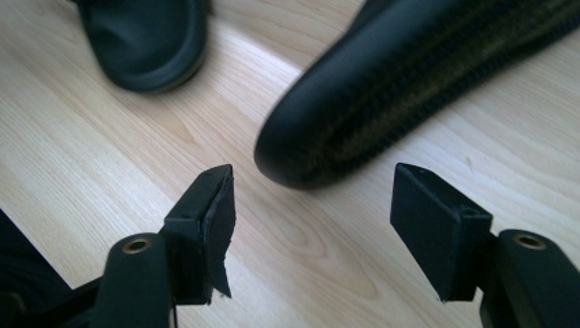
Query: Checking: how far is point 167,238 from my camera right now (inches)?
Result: Somewhere near 2.7 inches.
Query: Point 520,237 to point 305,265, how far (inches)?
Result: Roughly 5.0 inches.
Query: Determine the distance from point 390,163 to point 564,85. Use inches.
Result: 5.1 inches
